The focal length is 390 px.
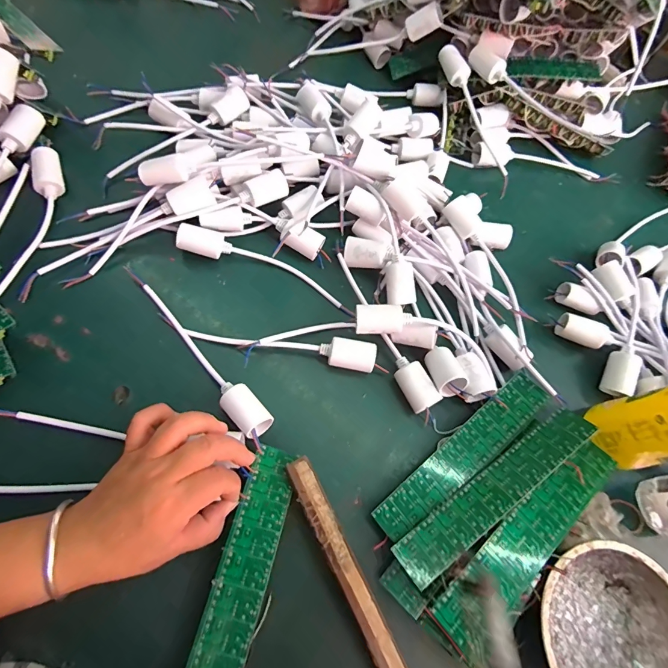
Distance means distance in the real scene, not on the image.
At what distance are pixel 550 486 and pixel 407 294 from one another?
0.219m

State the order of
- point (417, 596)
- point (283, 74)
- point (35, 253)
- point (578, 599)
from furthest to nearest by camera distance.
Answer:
1. point (283, 74)
2. point (35, 253)
3. point (578, 599)
4. point (417, 596)

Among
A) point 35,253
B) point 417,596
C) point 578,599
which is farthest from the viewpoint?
point 35,253

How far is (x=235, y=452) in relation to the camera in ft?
0.978

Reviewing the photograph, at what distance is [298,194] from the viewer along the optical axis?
0.441 metres

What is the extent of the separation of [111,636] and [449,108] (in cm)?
67.6

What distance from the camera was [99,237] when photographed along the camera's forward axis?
409mm

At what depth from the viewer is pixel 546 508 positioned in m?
0.322

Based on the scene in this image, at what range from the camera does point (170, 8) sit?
599 mm

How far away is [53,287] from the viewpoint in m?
0.384

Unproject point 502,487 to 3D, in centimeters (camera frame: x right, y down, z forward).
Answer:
(14.0, 12.7, 32.3)

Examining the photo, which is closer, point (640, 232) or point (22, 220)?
point (22, 220)

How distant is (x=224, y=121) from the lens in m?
0.477

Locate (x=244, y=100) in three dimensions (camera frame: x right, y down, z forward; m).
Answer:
(-0.112, -0.292, 0.486)

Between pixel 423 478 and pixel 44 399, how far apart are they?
1.117 feet

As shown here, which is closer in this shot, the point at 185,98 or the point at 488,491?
the point at 488,491

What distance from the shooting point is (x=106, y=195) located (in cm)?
43.3

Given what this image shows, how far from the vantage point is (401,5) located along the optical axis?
532 mm

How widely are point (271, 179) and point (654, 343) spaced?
0.450 m

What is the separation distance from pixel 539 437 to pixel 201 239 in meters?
0.375

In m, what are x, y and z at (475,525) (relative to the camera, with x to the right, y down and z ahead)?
(0.112, 0.151, 0.308)

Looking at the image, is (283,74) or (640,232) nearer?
(640,232)
